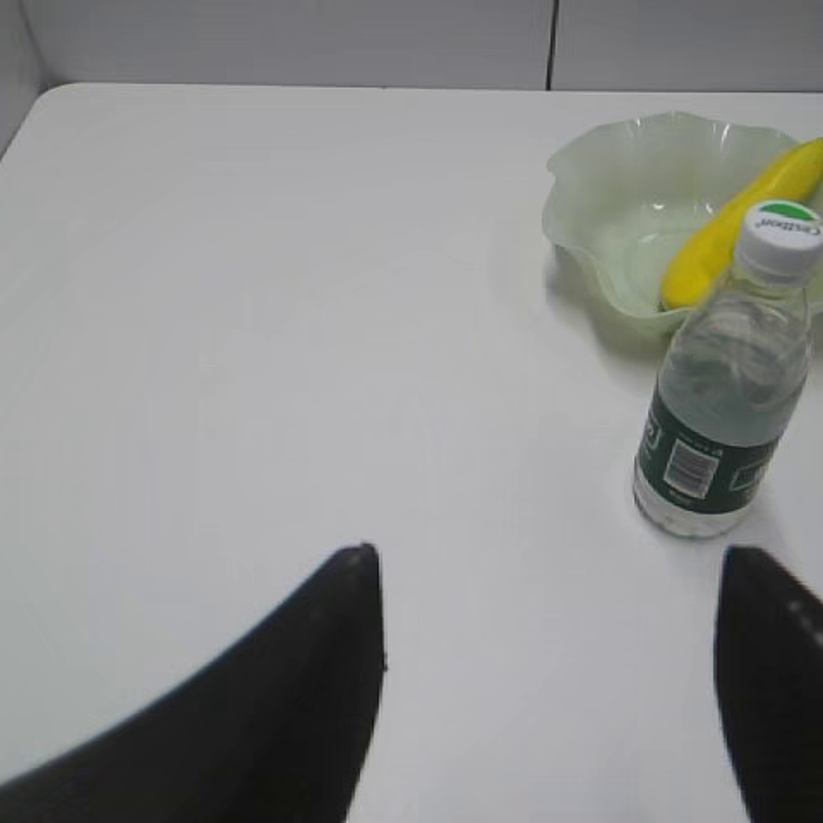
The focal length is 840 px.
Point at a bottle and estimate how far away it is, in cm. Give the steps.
Pixel: (731, 376)
Edges: (673, 342), (797, 395)
Span in pixels = sqrt((797 - 673)^2 + (395 - 342)^2) = 135 px
Actual span: about 5.4 cm
Distance = focal length * actual span / span in pixels = 840 * 5.4 / 135 = 33.6 cm
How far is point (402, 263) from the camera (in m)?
0.54
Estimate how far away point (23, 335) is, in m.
0.48
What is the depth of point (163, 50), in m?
0.66
